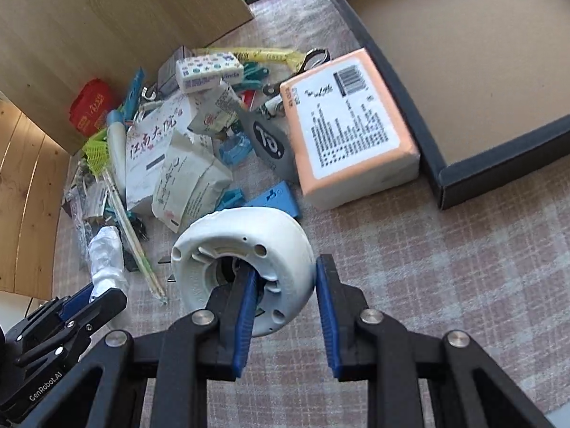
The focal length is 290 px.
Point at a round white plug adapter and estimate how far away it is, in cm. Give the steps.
Location: (248, 249)
Opposite edges: (178, 239), (313, 291)
Apparent size = √((313 - 178)² + (291 - 239)²) = 145 px
True size ≈ 5.6 cm
Depth = focal length × true size / apparent size = 290 × 5.6 / 145 = 11.2 cm
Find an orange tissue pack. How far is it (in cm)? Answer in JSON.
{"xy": [348, 135], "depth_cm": 19.7}
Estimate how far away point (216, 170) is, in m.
0.263
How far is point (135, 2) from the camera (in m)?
0.352
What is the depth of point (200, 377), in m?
0.060
